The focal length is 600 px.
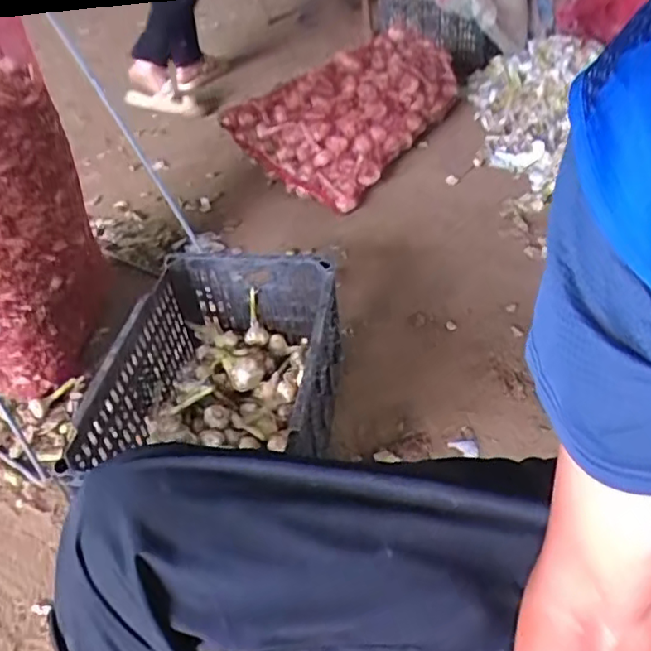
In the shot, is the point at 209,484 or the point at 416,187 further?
the point at 416,187

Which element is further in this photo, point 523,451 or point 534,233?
point 534,233

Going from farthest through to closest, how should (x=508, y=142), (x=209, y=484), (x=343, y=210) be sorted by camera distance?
(x=508, y=142)
(x=343, y=210)
(x=209, y=484)

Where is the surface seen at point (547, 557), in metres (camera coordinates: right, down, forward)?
(0.133, 0.140, 0.359)

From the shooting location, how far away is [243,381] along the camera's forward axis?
950 millimetres

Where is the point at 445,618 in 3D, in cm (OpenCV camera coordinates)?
(8.0, 19.5, 39.8)

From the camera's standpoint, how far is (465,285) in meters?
1.221

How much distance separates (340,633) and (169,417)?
0.547 meters

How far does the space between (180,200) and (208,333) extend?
0.632 m

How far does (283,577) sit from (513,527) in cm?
15.8

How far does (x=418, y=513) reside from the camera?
405 millimetres

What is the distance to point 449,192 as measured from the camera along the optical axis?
1473 mm

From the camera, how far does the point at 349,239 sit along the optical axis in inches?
54.37

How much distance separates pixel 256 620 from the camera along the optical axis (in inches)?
15.47

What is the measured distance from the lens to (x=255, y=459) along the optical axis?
0.408m

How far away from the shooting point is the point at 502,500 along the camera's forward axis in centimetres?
40.5

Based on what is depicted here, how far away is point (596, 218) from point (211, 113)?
2.076 m

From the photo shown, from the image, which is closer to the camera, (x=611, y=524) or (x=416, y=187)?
(x=611, y=524)

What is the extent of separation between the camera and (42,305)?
979 millimetres

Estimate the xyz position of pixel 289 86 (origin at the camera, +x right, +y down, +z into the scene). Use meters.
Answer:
(-0.087, -0.579, 1.445)

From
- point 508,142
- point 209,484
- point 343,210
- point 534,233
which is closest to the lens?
point 209,484

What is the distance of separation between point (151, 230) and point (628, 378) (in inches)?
53.34

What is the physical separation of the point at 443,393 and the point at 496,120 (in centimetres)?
97.7
